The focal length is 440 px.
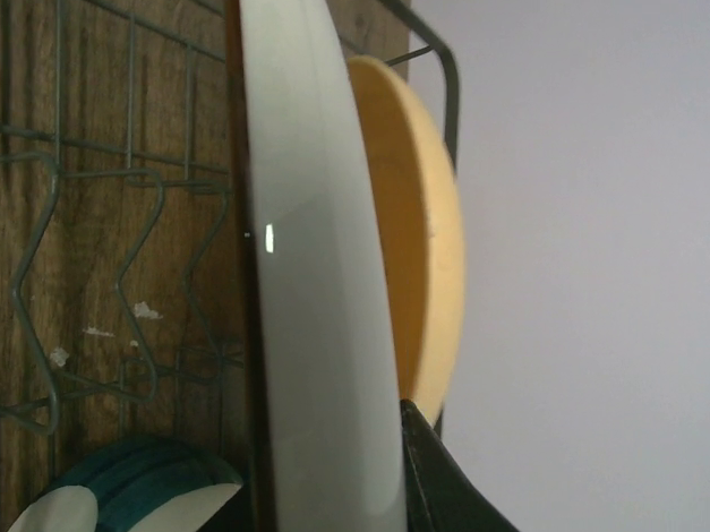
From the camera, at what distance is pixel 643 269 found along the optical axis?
34.9 centimetres

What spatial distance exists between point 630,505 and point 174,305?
1.271 feet

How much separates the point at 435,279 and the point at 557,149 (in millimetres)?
316

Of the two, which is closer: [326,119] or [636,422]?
[326,119]

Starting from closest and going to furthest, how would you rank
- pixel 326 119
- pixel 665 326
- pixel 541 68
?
1. pixel 326 119
2. pixel 665 326
3. pixel 541 68

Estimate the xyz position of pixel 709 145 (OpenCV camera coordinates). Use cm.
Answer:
(25.9, -8.8, 32.3)

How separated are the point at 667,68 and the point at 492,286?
0.218m

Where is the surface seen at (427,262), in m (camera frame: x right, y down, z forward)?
(0.020, -0.001, 0.125)

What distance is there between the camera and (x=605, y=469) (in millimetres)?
370

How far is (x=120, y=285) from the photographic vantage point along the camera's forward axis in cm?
22.1

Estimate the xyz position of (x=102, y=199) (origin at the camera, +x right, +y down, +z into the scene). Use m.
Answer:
(-0.124, -0.033, 0.214)

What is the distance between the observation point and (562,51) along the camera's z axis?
1.235 ft

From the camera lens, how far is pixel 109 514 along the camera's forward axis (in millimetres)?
169

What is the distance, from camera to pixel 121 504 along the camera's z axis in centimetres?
17.4

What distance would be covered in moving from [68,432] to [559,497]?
389 mm

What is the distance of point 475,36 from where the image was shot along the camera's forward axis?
420 millimetres

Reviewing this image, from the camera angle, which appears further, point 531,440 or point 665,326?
point 531,440

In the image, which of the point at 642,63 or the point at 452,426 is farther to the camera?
the point at 452,426

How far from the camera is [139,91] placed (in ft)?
0.742

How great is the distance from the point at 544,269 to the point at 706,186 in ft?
0.423

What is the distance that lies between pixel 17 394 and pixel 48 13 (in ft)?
0.551

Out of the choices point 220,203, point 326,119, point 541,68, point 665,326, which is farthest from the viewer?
point 541,68

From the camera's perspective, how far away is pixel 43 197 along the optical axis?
193 mm
